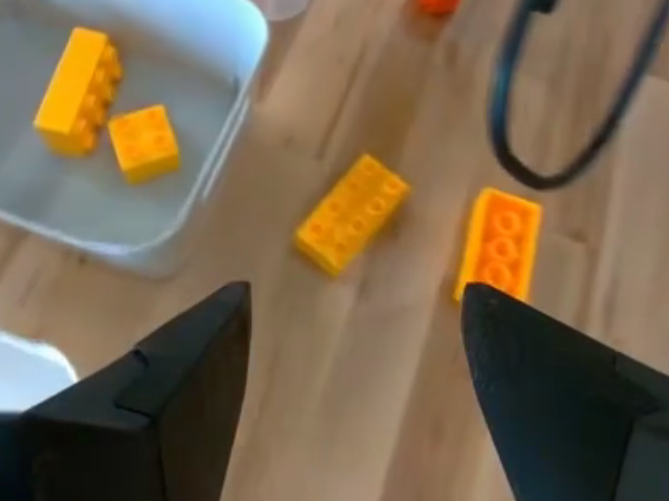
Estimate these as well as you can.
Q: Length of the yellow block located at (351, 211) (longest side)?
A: 6.6 centimeters.
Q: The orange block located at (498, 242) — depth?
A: 29.6 centimeters.
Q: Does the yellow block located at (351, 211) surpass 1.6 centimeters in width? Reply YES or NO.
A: YES.
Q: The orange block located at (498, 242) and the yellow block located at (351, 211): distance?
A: 8.2 centimeters.
